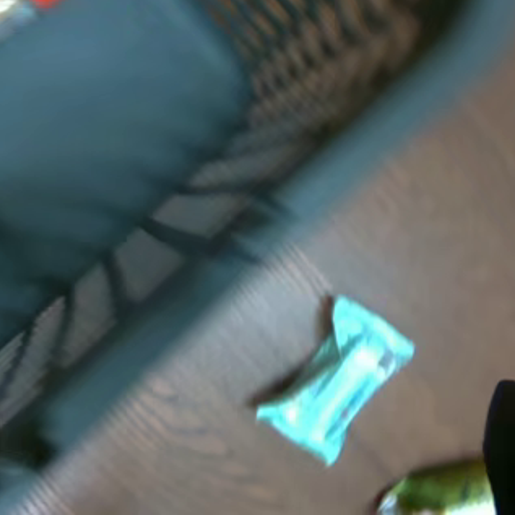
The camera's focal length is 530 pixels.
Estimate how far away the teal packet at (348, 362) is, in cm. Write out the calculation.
True size ≈ 13.2 cm
Edges: (292, 441), (381, 317)
Size in pixels = √((381 − 292)² + (441 − 317)²) = 153 px
Distance = focal length × true size ÷ size in pixels = 530 × 13.2 ÷ 153 = 45.7 cm
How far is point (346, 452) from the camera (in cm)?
46.4
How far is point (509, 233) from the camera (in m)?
0.510
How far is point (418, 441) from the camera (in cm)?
48.5
